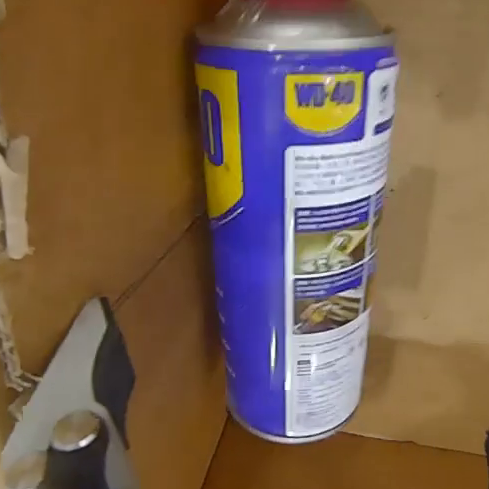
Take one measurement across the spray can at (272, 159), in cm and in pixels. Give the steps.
True size ~ 6.2 cm
Opposite edges: (204, 166), (388, 149)
Apparent size = sqrt((388 - 204)**2 + (166 - 149)**2) = 185 px
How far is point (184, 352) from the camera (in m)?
0.187
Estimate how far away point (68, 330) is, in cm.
10.6
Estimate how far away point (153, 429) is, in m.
0.167
